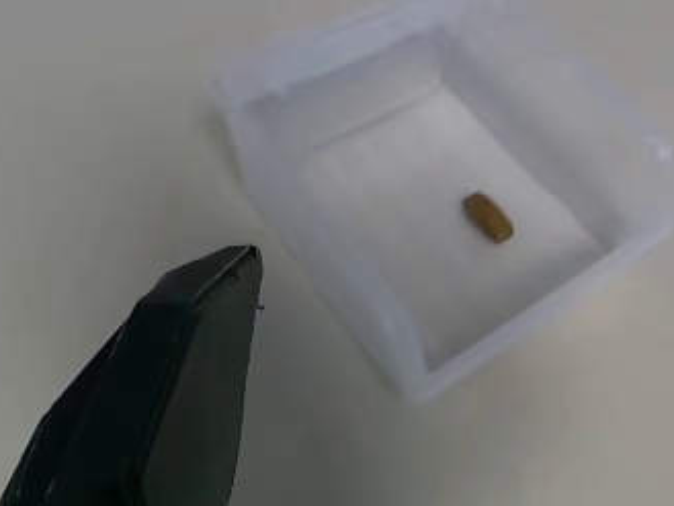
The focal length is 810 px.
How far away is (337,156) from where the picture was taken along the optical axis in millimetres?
274

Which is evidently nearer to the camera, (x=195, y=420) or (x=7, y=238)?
(x=195, y=420)

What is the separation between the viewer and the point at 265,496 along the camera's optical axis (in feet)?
0.71

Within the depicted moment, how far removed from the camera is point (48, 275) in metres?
0.25

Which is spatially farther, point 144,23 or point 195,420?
point 144,23

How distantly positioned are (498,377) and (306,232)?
2.90 inches

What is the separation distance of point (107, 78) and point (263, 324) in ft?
0.37

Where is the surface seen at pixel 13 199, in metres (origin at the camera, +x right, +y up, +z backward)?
(-0.100, 0.017, -0.264)

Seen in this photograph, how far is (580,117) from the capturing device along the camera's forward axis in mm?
280

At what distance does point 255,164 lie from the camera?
0.27 metres

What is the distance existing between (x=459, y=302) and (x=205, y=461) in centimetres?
15.7

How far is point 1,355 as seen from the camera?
0.23 metres

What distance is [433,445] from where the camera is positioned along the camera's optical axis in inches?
8.73

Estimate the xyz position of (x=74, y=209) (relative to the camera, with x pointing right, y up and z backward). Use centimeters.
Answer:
(-8.1, 1.4, -26.2)

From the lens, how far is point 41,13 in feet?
1.01

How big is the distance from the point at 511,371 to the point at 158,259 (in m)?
0.11

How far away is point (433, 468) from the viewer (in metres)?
0.22

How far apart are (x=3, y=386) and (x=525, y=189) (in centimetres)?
16.9

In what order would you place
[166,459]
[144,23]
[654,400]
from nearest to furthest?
1. [166,459]
2. [654,400]
3. [144,23]

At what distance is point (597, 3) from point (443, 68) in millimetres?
83

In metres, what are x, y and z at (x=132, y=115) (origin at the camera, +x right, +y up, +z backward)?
(-0.069, 0.047, -0.283)

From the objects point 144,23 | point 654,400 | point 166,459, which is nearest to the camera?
point 166,459
